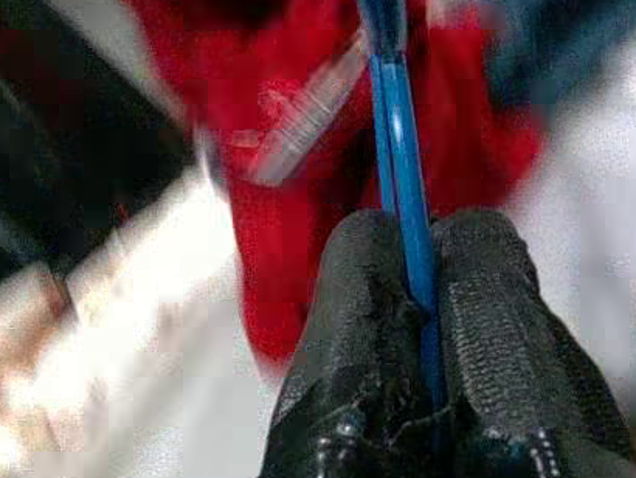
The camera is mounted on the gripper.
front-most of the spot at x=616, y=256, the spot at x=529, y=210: The spot at x=616, y=256.
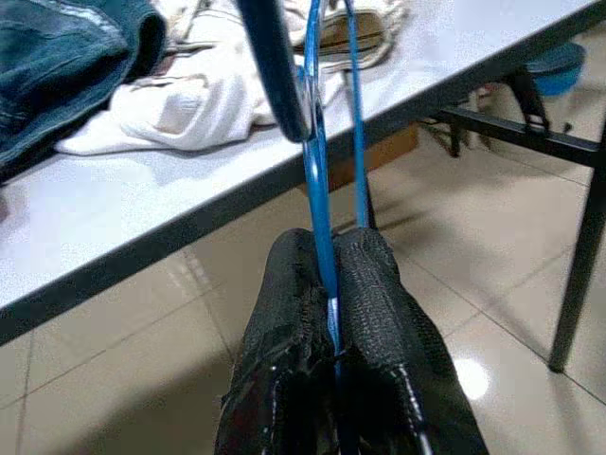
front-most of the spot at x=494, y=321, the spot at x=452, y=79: The spot at x=452, y=79.
